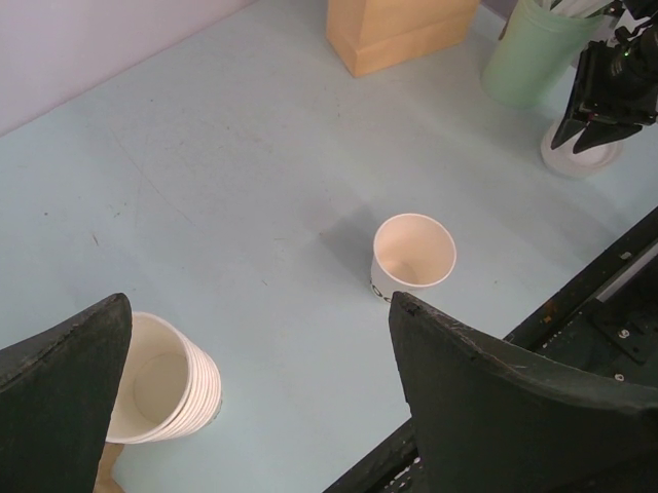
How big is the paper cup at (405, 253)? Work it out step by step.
Actual size ≈ 9.4 cm
Endpoints: (371, 266), (450, 237)
Apparent size = √((450 − 371)² + (266 − 237)²) = 84 px
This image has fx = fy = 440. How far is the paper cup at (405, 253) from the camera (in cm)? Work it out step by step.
Distance from the camera = focal length × actual size ÷ apparent size = 440 × 9.4 ÷ 84 = 49.2 cm
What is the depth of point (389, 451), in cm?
49.8
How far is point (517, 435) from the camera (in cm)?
7.4
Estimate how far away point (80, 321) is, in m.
0.11
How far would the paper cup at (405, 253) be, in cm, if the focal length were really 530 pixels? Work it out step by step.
Distance from the camera = focal length × actual size ÷ apparent size = 530 × 9.4 ÷ 84 = 59.3 cm
